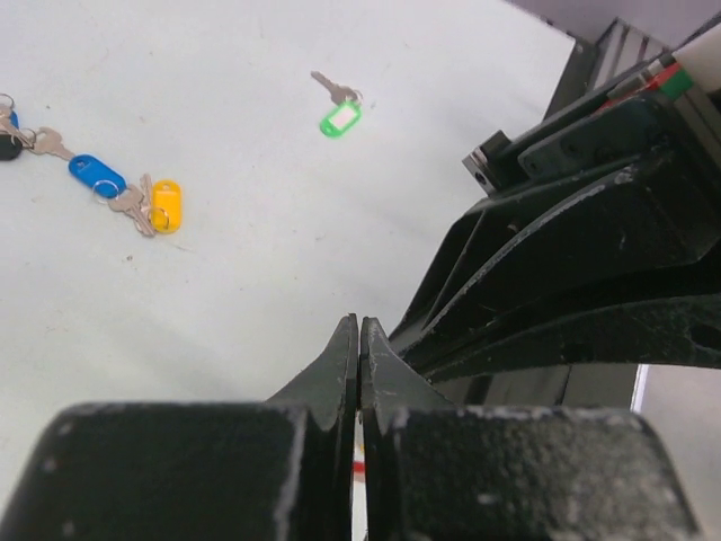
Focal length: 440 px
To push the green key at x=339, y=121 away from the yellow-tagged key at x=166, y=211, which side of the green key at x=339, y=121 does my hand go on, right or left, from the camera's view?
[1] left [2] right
1
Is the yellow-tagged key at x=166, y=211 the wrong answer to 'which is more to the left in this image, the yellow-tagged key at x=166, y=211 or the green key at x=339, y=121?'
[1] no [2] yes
1
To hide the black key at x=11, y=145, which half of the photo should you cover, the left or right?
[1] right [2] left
2
